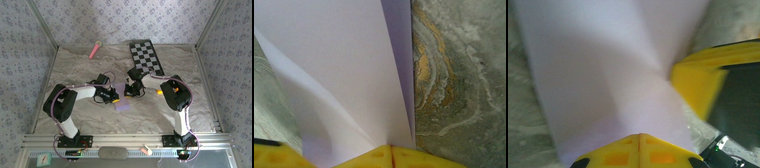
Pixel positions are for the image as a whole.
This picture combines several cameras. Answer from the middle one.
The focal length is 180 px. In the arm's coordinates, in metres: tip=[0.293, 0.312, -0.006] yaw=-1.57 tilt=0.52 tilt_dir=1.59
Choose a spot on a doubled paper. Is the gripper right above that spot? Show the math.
Doubled paper: at (339, 66)
Spot straight below the gripper: (396, 152)
Offset right in the picture ≈ -0.027 m
Offset up in the picture ≈ 0.045 m
Picture right, in the arm's axes = (cos(yaw), sin(yaw)) = (cos(-1.57), sin(-1.57)) = (0.001, -1.000)
Picture up, in the arm's axes = (-sin(yaw), cos(yaw)) = (1.000, 0.001)
Move = offset right × picture right + offset up × picture up = -0.027 × (0.001, -1.000) + 0.045 × (1.000, 0.001) = (0.045, 0.027) m
Goal = tip + move = (0.293, 0.312) + (0.045, 0.027) = (0.338, 0.339) m
Distance to move = √(0.045² + 0.027²) = 0.052 m
Lined up (within 0.02 m)? 0.052 ≥ 0.02, so no
